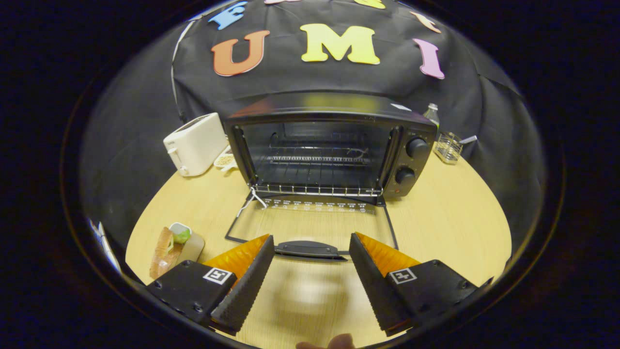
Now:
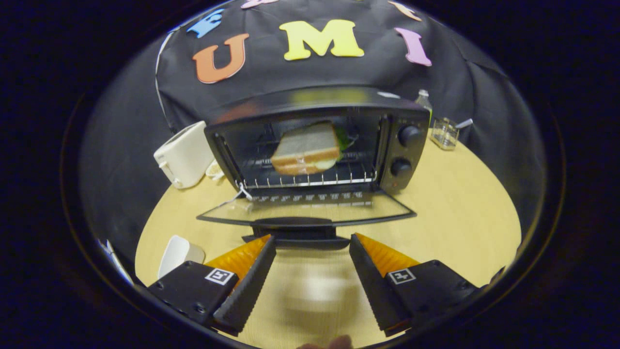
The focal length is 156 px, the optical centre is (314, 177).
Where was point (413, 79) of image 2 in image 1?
[424, 91]
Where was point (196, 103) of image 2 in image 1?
[209, 95]
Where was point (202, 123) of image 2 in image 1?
[215, 115]
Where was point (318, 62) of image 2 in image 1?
[334, 66]
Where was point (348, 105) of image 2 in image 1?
[364, 114]
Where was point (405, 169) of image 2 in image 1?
[409, 177]
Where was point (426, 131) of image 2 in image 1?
[431, 144]
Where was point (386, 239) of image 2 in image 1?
[385, 241]
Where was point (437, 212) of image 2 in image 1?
[433, 220]
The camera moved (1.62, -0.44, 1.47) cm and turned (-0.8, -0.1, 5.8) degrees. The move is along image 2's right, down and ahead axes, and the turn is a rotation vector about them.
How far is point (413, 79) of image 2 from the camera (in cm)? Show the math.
Same point in image 1: (424, 91)
Lens distortion: too large to triangulate
Depth by eye ≈ 46.9 cm
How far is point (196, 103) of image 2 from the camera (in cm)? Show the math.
Same point in image 1: (209, 95)
Lens distortion: too large to triangulate
Depth by eye ≈ 50.3 cm
